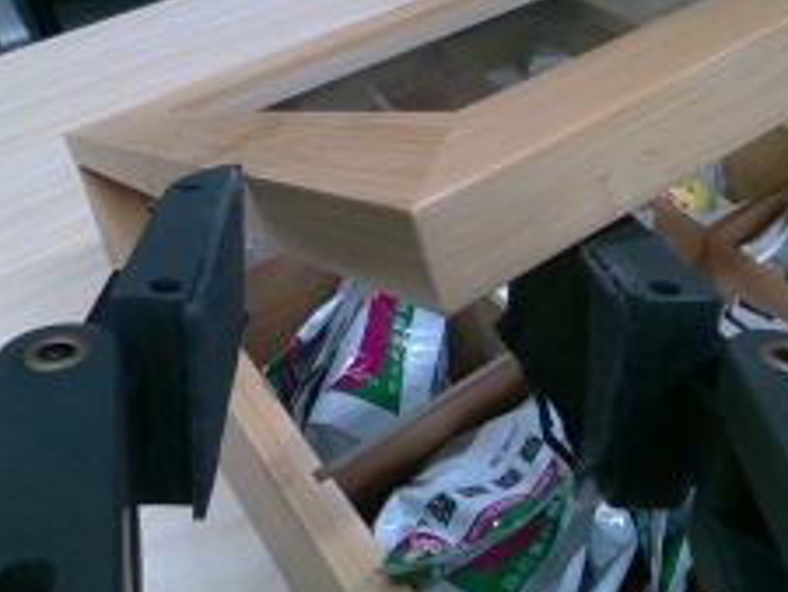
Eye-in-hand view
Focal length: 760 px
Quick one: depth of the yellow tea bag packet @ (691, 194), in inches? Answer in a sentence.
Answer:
The distance between the lens and the yellow tea bag packet @ (691, 194) is 10.4 inches.
